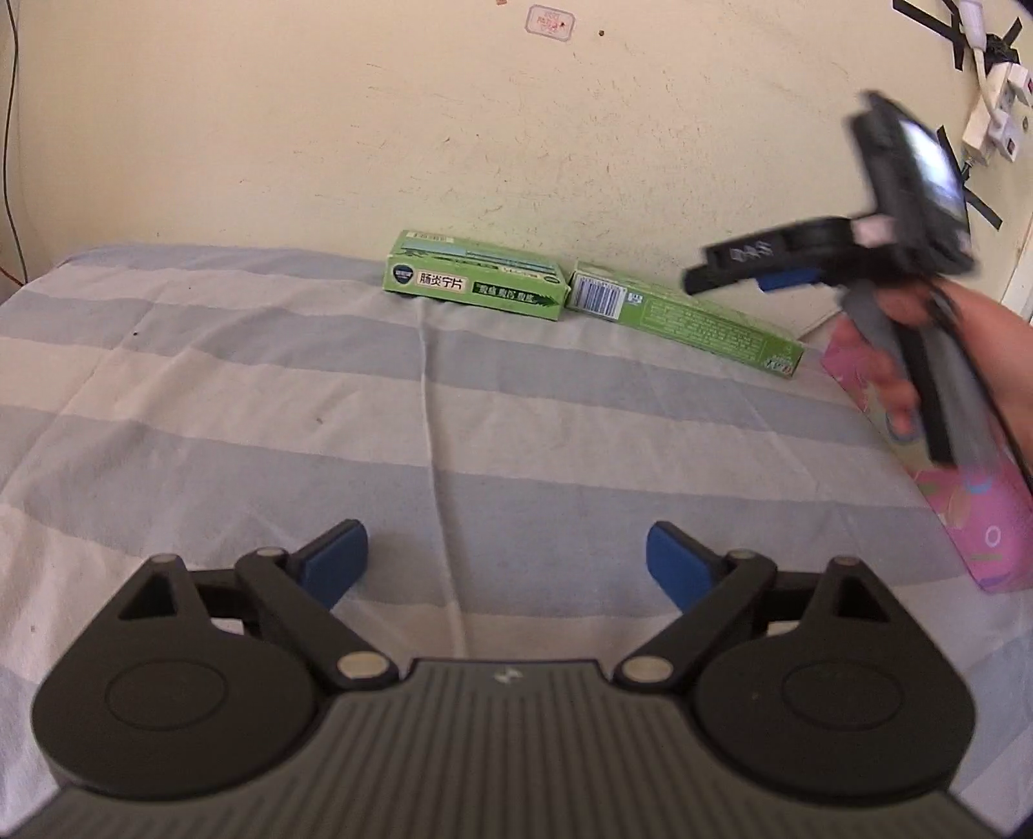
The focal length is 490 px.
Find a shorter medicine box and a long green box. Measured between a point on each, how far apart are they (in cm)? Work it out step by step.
Shorter medicine box: pixel (476, 276), depth ~ 30.8 cm
Long green box: pixel (688, 312), depth ~ 33.8 cm
Difference in the image plane ~ 15.6 cm
Depth difference = 33.8 - 30.8 = 3.0 cm
Straight-line distance = sqrt(difference in the image plane**2 + depth difference**2) = sqrt(15.6**2 + 3.0**2) = 15.9 cm
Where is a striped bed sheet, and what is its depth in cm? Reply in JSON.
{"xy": [259, 388], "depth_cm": 20.4}
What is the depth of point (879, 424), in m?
0.309
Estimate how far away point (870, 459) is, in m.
0.267
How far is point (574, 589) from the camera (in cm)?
15.6
